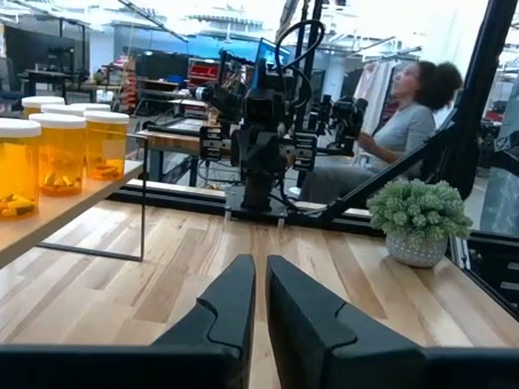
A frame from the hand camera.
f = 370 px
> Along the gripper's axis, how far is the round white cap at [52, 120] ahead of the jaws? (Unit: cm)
about 20.5 cm
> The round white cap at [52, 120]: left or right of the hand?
left
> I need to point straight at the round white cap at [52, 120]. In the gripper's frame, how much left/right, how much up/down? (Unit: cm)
left by 15.5 cm and up by 2.1 cm
